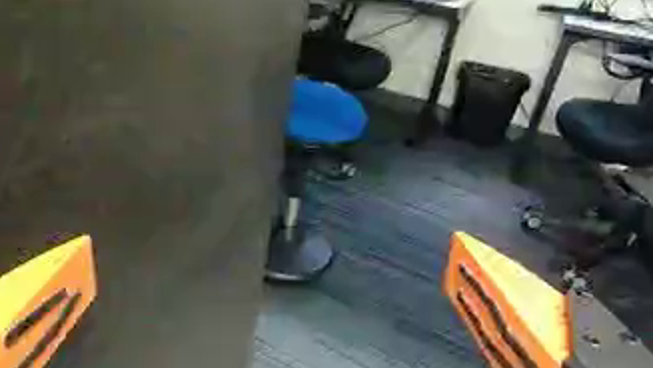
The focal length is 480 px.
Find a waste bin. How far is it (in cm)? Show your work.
Position in the image: (488, 105)
Opposite edges: (453, 98), (513, 111)
Size in pixels = sqrt((513 - 453)^2 + (111 - 98)^2) = 61 px
Real size: about 32.5 cm
Depth = focal length * real size / size in pixels = 480 * 32.5 / 61 = 255.7 cm
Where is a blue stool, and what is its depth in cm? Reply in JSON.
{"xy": [326, 117], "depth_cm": 128.0}
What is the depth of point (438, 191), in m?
2.13
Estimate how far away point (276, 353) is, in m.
1.23
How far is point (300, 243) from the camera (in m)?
1.54
